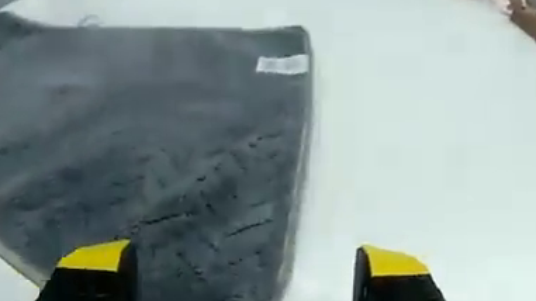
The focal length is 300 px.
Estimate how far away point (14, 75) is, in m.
0.323
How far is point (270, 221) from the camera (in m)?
0.166
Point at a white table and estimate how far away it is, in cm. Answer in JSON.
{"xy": [473, 128], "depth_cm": 23.4}
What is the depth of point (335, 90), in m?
0.286
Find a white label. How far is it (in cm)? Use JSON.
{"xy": [282, 63], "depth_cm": 30.8}
